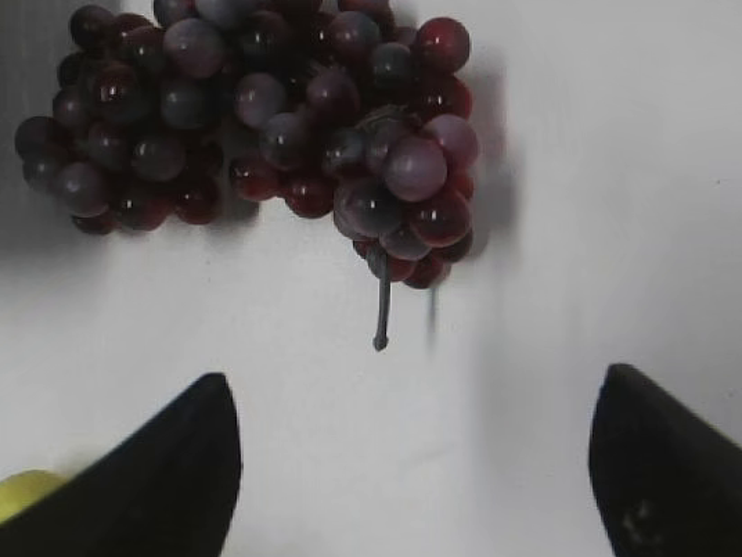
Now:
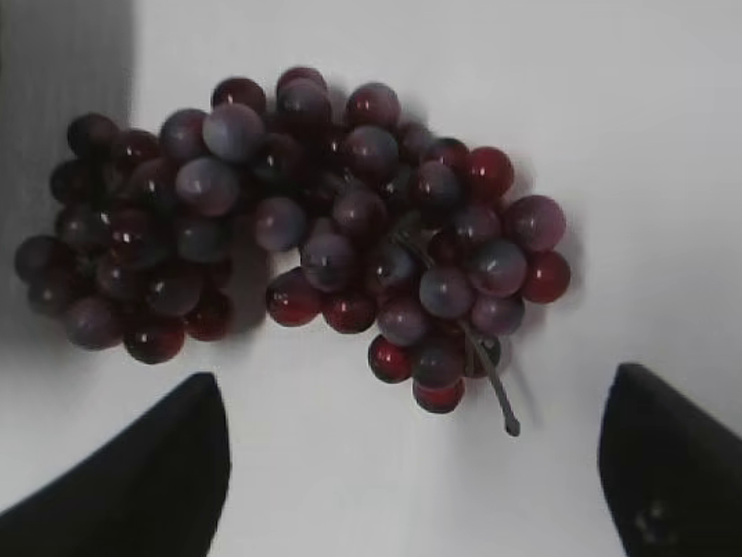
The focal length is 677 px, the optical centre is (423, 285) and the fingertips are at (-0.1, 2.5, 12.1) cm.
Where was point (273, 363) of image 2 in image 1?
[260, 250]
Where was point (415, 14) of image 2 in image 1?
out of view
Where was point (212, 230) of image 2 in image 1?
[196, 99]
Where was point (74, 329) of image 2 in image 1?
[64, 196]
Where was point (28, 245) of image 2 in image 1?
[26, 124]
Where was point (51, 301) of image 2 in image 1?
[45, 173]
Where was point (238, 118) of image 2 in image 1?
out of view
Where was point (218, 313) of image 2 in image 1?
[205, 198]
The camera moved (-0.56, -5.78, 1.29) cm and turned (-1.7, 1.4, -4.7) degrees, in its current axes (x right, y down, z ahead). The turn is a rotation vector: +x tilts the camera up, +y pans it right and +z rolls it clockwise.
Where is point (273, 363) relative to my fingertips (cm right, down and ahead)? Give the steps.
In image 1: (260, 250)
Lens distortion: small
With the camera's turn undone = (260, 250) rotated by (1.7, -1.4, 4.7) degrees = (246, 216)
Shift in y = 216 - 363 = -147 px
Pixels from centre = 216 - 285 = -69 px
Depth = (focal length * move down - pixels from centre * move ahead) / shift = (677 * (-5.78) - (-69) * 1.29) / (-147) = (-3913.06 - (-89.01)) / (-147) = -3824.05 / (-147) = 26.0 cm
Right of the camera = (x - centre x) * depth / focal length = (273 - 423) * 26.0 / 677 = -5.8 cm
Down from the camera = (y - centre y) * depth / focal length = (363 - 285) * 26.0 / 677 = 3.0 cm
From the fingertips = (right, down, depth) - fingertips = (-5.8, 3.0, 26.0) - (-0.1, 2.5, 12.1) = (-5.7, 0.5, 13.9) cm
Would the fingertips close on that exact spot? no
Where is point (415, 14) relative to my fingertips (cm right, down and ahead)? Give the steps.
In image 1: out of view, so can't triangulate
Depth by eye ≈ 24.5 cm
Right of the camera = (x - centre x) * depth / focal length = (415 - 423) * 24.5 / 677 = -0.3 cm
Down from the camera = (y - centre y) * depth / focal length = (14 - 285) * 24.5 / 677 = -9.8 cm
From the fingertips = (right, down, depth) - fingertips = (-0.3, -9.8, 24.5) - (-0.1, 2.5, 12.1) = (-0.2, -12.3, 12.4) cm
Would the fingertips close on that exact spot? no
